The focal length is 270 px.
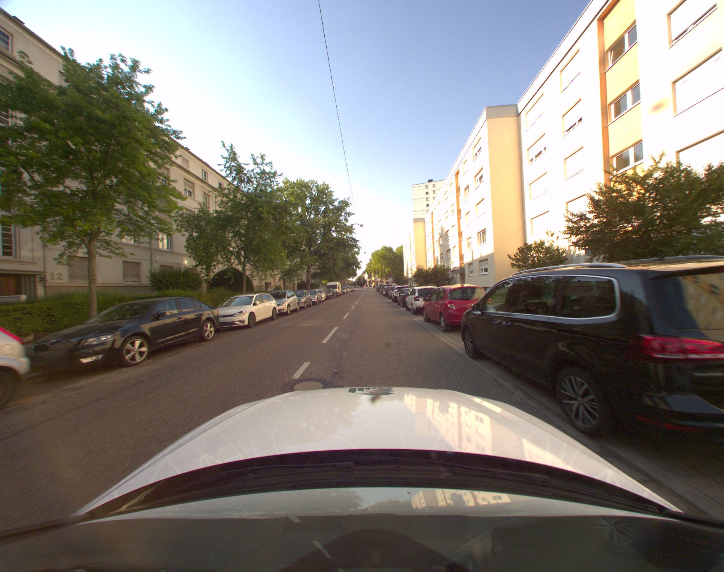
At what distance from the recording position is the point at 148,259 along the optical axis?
73.6ft

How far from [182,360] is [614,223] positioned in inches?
498

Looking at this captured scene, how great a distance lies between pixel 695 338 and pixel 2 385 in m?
7.81

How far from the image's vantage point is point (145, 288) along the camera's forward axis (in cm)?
2190

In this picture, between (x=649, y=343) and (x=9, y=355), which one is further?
(x=9, y=355)

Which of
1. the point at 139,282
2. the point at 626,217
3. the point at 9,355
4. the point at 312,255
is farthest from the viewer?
the point at 312,255

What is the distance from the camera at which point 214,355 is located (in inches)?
267

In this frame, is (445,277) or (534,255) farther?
(445,277)

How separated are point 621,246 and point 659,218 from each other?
1796 millimetres

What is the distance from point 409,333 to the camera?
8907mm

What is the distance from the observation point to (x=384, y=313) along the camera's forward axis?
15.7 metres

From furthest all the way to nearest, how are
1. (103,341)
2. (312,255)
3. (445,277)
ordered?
1. (312,255)
2. (445,277)
3. (103,341)

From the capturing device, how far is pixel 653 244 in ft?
27.0

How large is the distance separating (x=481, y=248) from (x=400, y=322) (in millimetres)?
17544

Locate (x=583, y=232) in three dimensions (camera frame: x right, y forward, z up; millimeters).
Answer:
(7565, 9488, 1787)

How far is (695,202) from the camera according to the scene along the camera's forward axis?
7264 millimetres

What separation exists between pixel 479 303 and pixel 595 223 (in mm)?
7094

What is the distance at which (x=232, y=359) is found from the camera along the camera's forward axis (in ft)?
20.2

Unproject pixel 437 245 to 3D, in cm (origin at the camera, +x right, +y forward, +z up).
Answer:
(1248, 4790, 674)

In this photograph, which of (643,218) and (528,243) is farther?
(528,243)

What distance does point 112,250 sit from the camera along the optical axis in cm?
1112

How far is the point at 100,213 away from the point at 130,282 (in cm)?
1563

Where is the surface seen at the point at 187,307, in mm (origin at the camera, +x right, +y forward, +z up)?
(-5466, 8252, -695)
